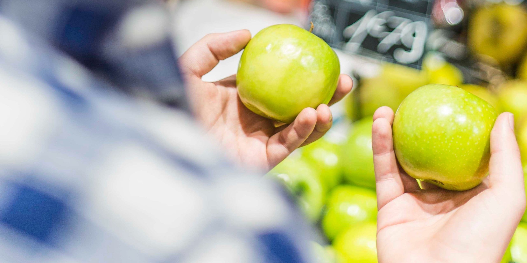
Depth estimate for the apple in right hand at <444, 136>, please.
around 288 mm

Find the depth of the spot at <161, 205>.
around 153 mm

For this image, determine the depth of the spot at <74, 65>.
around 155 mm

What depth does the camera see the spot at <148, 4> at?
around 157 mm

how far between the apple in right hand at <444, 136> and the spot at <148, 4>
around 216 mm

